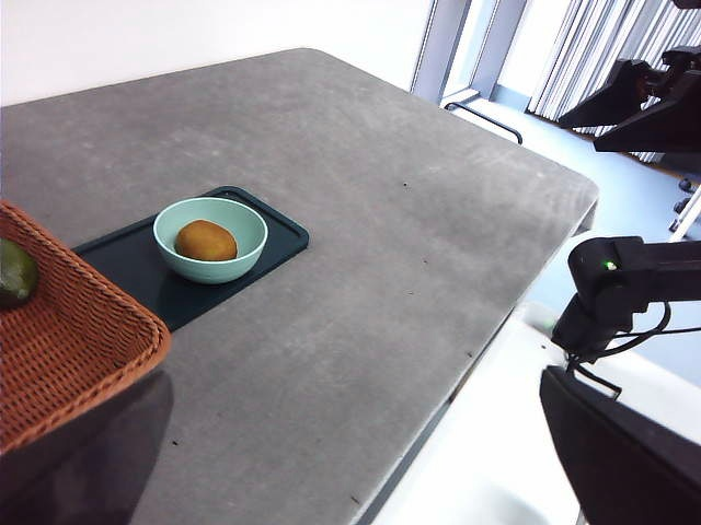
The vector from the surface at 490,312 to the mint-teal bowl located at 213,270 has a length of 34.1 cm.
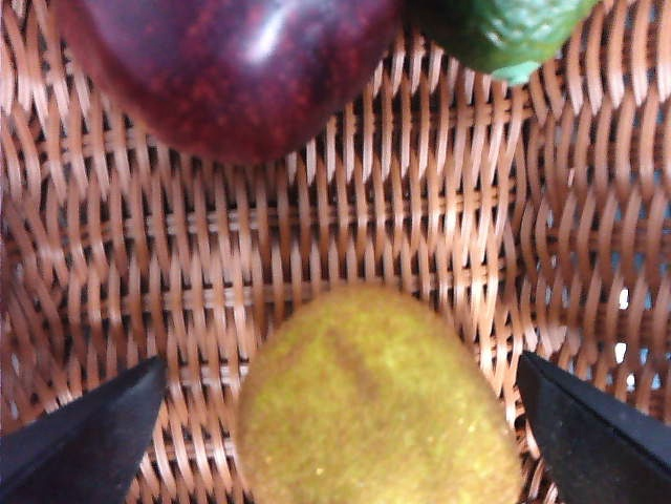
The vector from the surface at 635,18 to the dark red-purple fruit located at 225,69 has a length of 9.1 cm.
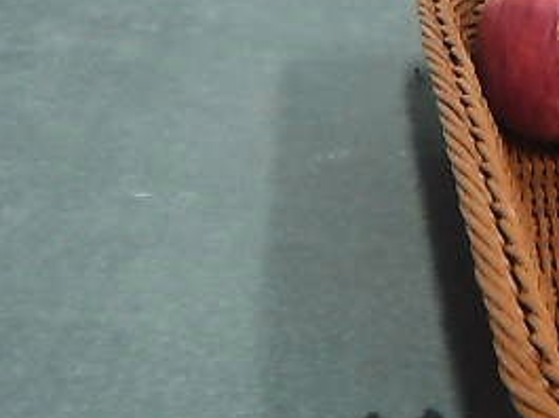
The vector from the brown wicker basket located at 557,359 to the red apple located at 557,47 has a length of 17.8 cm.
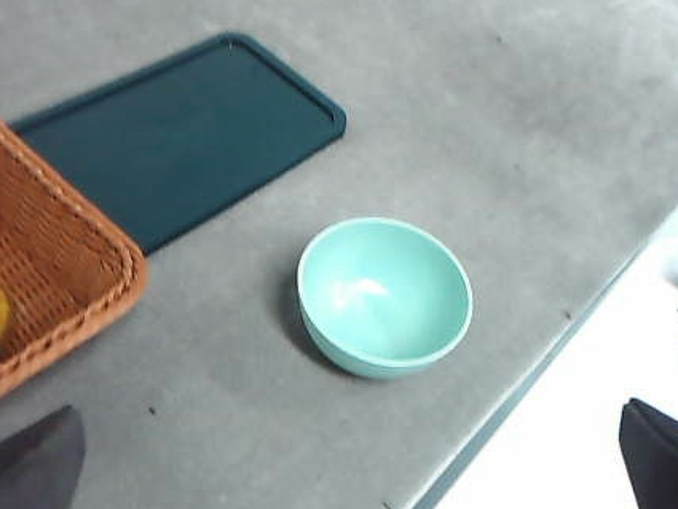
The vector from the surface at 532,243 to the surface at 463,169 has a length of 9.4 cm.
